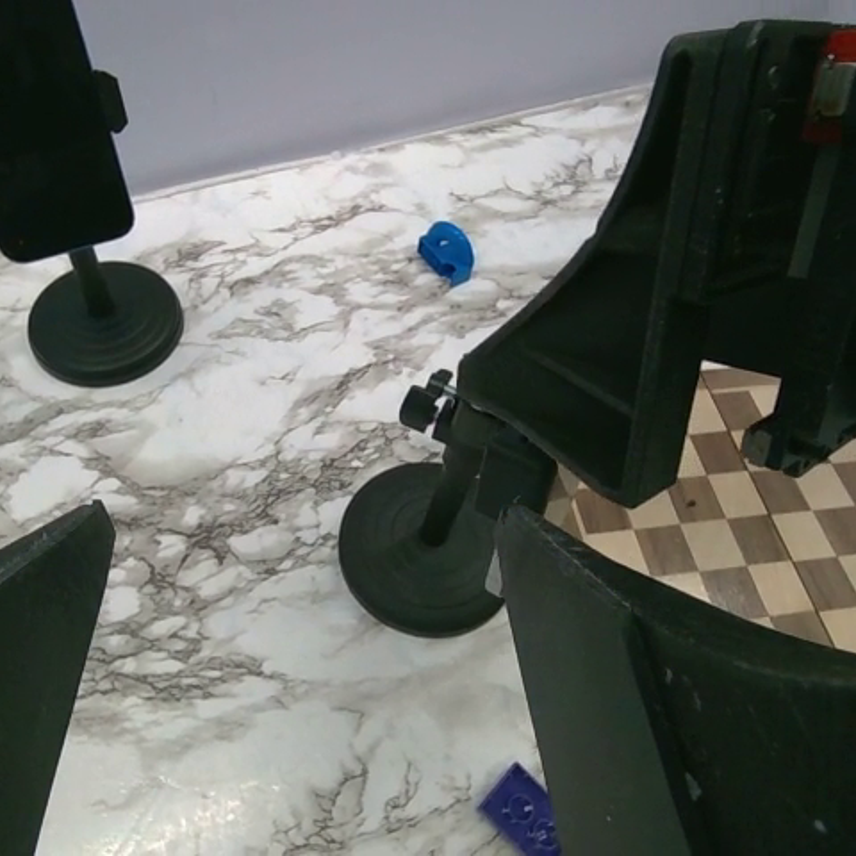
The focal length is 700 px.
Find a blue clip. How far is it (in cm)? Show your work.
Pixel: (444, 248)
Edge pixels: (428, 231), (470, 273)
Apparent size = √((470 - 428)² + (273 - 231)²) = 59 px
True size ≈ 4.7 cm
Depth = focal length · true size / apparent size = 700 · 4.7 / 59 = 55.8 cm
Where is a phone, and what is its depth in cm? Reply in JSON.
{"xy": [20, 111], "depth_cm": 32.4}
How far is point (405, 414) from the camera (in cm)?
30.8
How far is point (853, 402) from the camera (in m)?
0.16
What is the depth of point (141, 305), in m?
0.52
